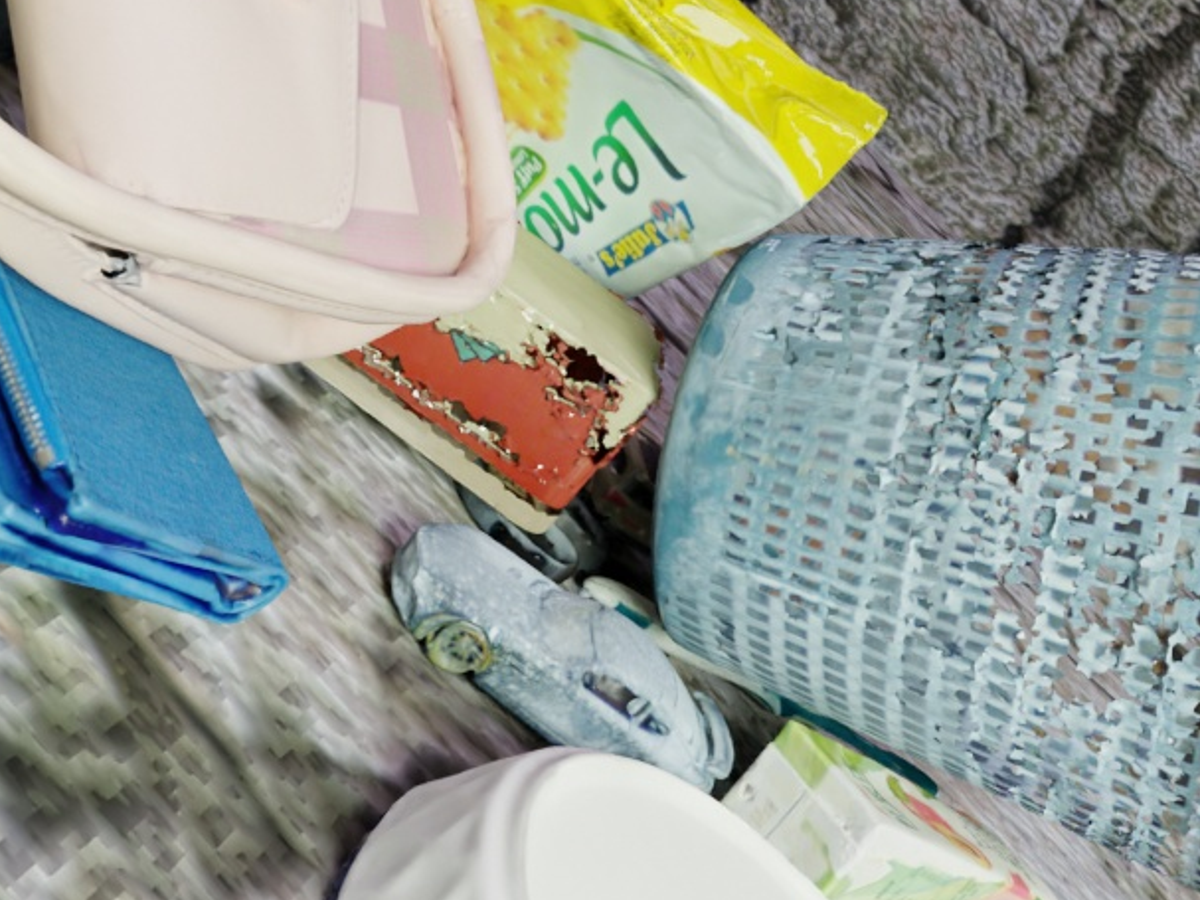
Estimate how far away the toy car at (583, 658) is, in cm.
54.9
